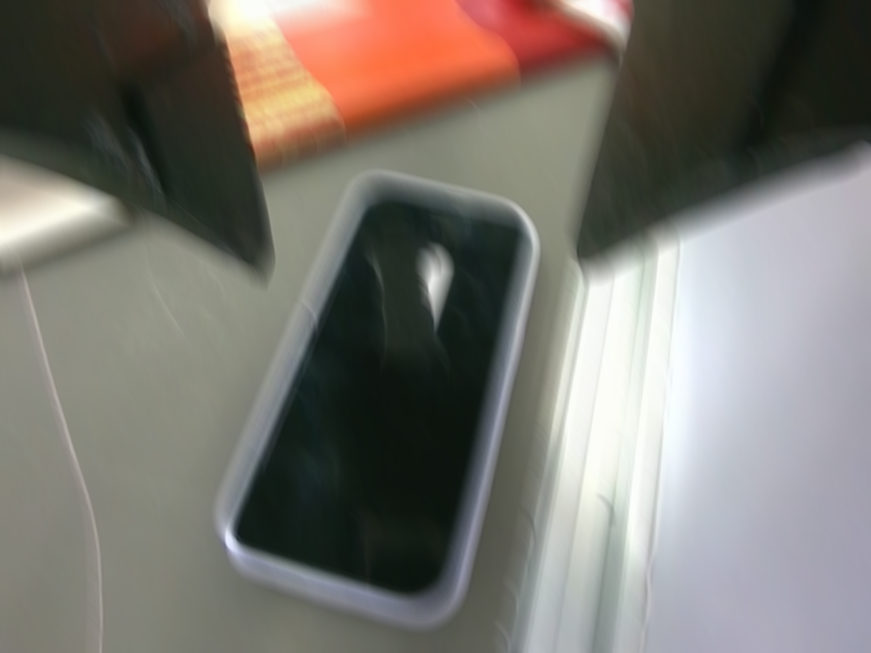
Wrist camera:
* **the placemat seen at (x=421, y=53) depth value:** 10 inches
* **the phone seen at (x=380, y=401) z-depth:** 7 inches
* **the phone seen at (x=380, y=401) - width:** 3 inches
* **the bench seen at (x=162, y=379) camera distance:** 7 inches
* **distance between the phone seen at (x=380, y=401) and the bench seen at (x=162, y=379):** 3 inches
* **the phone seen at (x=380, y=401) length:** 6 inches
